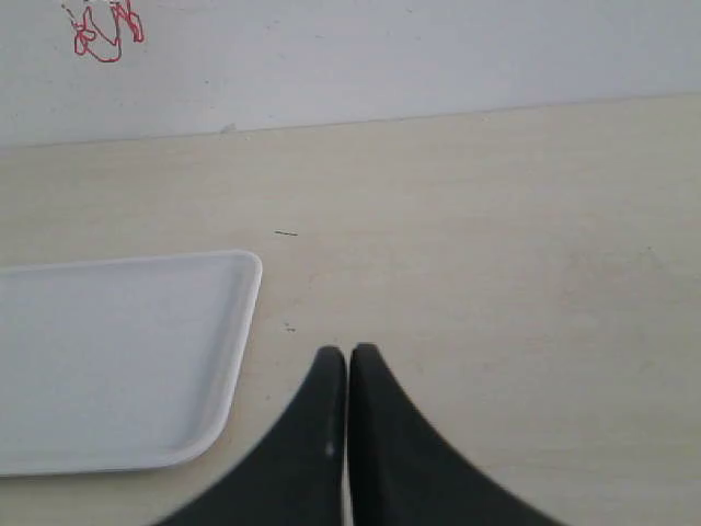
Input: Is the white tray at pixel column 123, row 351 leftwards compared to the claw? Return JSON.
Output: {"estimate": true}
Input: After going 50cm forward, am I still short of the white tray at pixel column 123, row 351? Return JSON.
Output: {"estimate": false}
